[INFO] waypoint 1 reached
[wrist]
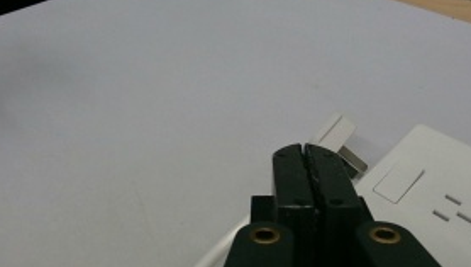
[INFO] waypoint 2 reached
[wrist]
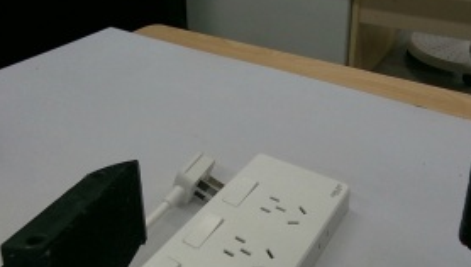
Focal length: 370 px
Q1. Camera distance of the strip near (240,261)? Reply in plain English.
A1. It's roughly 22.9 cm from the lens.

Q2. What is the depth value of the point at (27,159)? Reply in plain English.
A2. It's 38.6 cm away.

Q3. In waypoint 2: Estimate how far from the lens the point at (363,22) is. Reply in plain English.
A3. Depth: 145.0 cm.

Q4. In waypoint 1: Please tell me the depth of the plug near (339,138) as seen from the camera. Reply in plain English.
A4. 20.3 cm, roughly.

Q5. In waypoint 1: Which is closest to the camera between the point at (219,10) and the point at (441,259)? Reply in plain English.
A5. The point at (441,259) sits closer.

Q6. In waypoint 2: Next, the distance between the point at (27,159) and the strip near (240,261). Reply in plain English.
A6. roughly 26.7 cm

